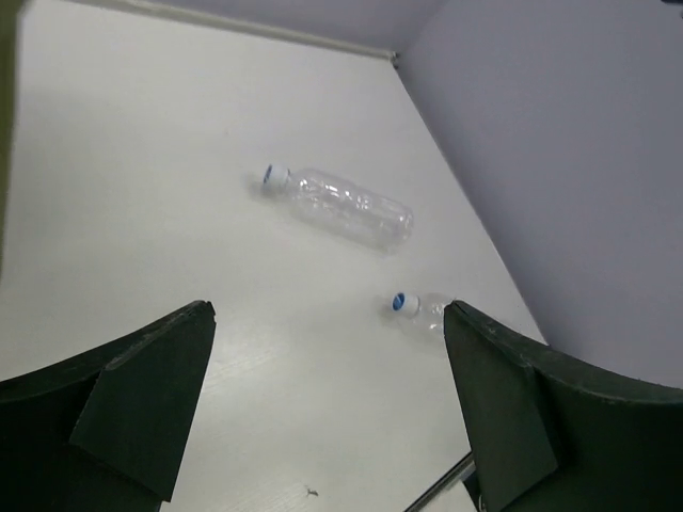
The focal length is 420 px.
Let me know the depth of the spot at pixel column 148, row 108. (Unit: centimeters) around 48.9 cm
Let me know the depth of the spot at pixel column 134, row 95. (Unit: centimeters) around 48.6 cm
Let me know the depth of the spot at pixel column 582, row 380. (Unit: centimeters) around 7.4 cm
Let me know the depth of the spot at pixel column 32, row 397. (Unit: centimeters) around 6.7 cm
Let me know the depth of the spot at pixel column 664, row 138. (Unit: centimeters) around 61.2 cm
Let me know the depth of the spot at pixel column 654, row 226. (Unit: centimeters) around 64.0 cm
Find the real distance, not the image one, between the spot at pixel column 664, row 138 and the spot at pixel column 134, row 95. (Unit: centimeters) around 73.1 cm
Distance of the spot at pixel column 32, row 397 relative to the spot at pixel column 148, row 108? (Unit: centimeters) around 50.2 cm
